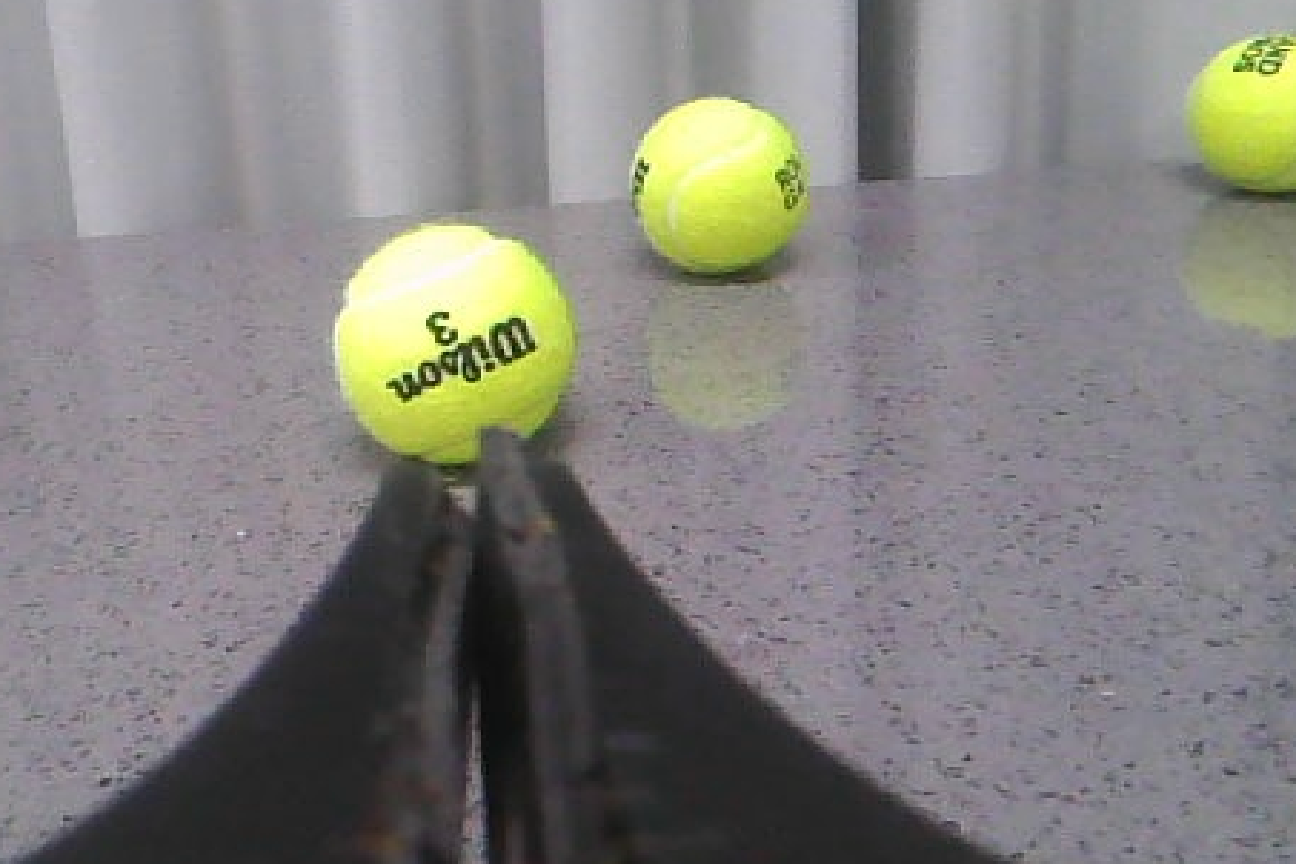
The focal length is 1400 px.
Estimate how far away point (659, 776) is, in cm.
7.1
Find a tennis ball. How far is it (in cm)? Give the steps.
Pixel: (456, 321)
Edge pixels: (345, 390), (559, 288)
Size in the image = √((559 - 345)² + (390 - 288)²) = 237 px
True size ≈ 6.6 cm
Distance from the camera = focal length × true size / size in the image = 1400 × 6.6 / 237 = 39.0 cm
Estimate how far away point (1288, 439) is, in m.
0.379
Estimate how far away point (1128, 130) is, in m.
0.686
